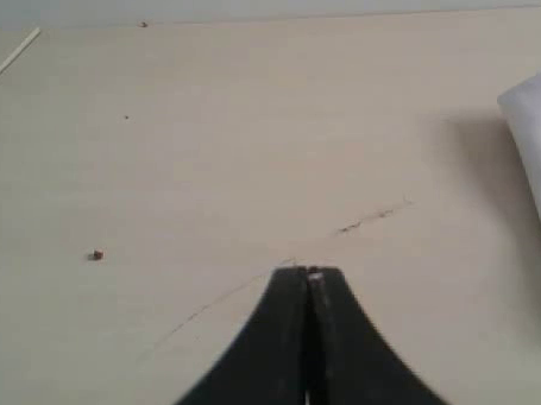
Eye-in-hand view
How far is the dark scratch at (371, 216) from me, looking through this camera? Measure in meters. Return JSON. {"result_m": 0.390}
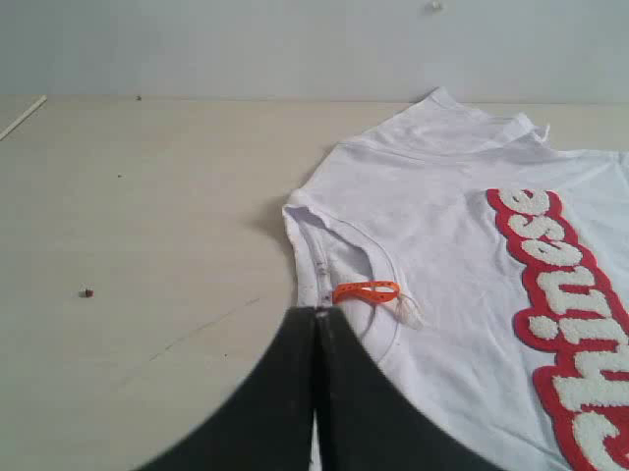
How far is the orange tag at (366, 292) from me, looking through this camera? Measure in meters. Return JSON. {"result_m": 0.357}
